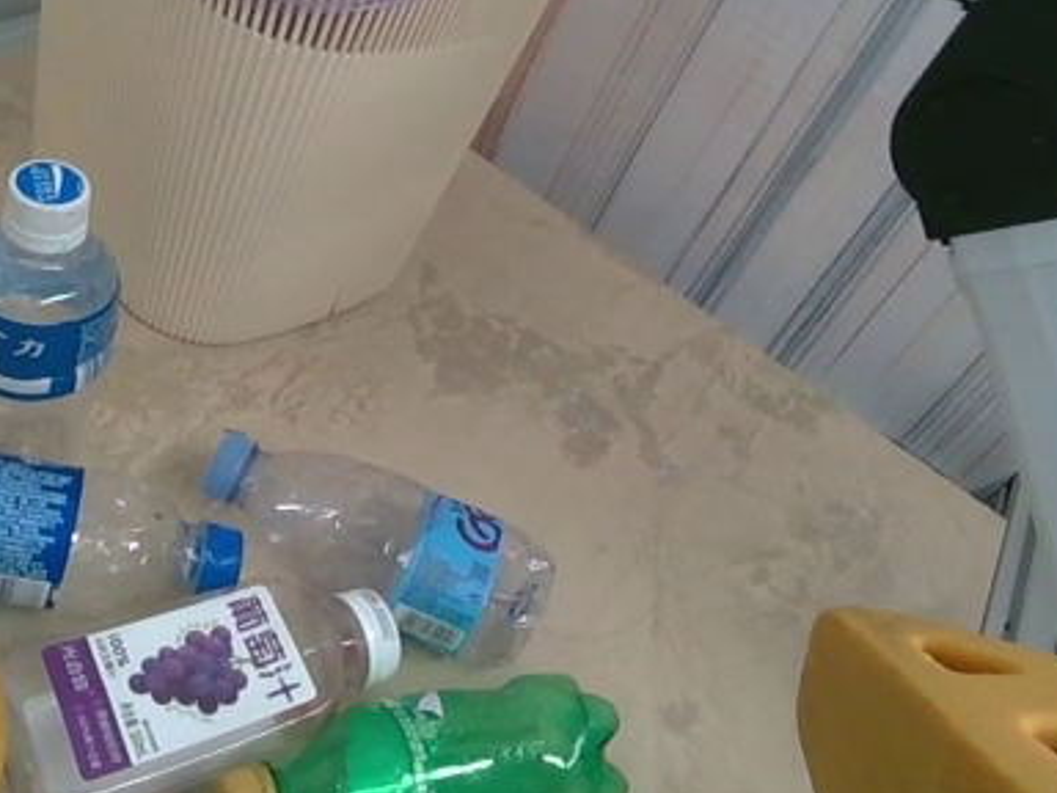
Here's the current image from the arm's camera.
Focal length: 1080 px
- the blue-capped bottle at (463,579) aperture needed: 5.6 centimeters
- farther from viewpoint the green bottle at (452,775) vs the blue-capped bottle at (463,579): The blue-capped bottle
- the blue-capped bottle at (463,579) size along longest axis: 16.1 centimeters
